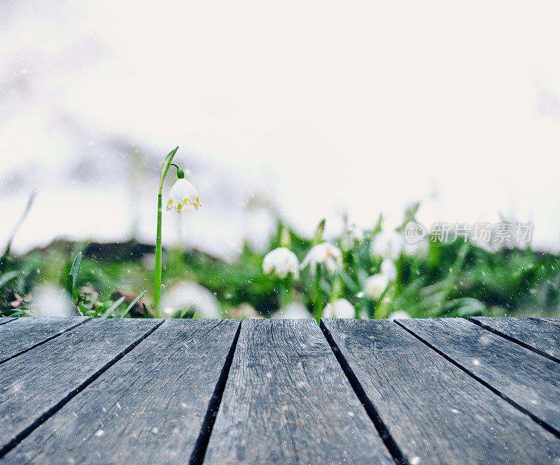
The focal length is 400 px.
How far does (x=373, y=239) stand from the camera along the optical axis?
1.48m

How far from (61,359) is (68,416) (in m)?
0.20

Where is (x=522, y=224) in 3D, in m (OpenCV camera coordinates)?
(0.98, -0.03, 1.62)

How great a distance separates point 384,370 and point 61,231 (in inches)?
55.6

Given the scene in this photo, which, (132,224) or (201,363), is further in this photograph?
(132,224)

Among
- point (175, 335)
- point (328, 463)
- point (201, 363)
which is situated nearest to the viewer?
point (328, 463)

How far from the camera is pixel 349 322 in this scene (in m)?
0.77

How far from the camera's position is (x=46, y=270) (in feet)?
4.86

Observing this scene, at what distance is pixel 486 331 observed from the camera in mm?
734

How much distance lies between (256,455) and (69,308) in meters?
1.09

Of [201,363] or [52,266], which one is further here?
[52,266]

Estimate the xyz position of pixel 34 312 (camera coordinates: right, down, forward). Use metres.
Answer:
(-0.86, 0.28, 1.41)

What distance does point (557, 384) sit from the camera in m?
0.50

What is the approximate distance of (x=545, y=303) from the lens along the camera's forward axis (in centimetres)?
156

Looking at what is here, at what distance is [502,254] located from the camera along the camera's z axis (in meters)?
1.60

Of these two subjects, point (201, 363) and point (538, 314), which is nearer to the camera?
point (201, 363)

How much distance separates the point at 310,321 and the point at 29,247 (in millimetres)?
1231

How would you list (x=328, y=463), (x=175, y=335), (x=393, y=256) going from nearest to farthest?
(x=328, y=463), (x=175, y=335), (x=393, y=256)

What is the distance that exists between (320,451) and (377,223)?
1.20 metres

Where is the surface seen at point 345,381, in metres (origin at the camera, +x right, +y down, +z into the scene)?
(0.08, 0.18, 0.49)

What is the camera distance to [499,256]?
5.27ft

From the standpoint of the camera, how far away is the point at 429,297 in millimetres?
1490

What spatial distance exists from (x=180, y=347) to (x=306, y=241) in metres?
0.92
